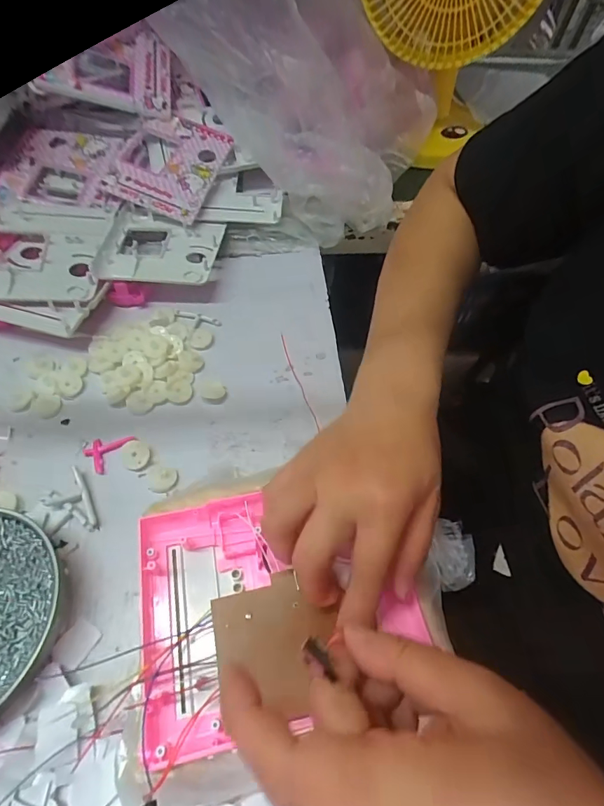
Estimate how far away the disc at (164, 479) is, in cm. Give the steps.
Edges: (147, 477), (178, 477)
Physical size ~ 2.5 cm
Apparent size = 178 - 147 = 31 px
Focal length ~ 430 px
Distance from the camera = focal length * physical size / apparent size = 430 * 2.5 / 31 = 34.7 cm
